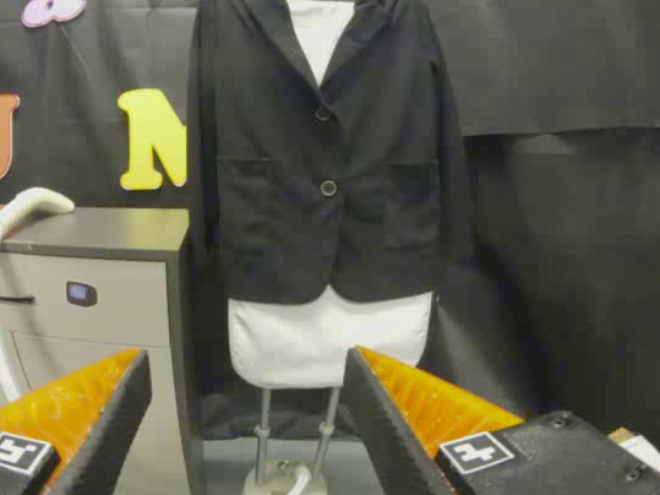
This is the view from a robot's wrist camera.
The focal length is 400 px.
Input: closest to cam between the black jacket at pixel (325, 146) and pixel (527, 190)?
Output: Going with the black jacket at pixel (325, 146).
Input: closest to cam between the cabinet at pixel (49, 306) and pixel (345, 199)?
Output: Going with the cabinet at pixel (49, 306).
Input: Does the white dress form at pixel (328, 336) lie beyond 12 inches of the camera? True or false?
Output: true
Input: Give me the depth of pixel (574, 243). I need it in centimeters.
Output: The depth is 69.1 centimeters.
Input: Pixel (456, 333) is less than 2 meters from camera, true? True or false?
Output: true
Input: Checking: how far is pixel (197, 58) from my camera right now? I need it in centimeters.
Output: The camera is 55.7 centimeters from pixel (197, 58).
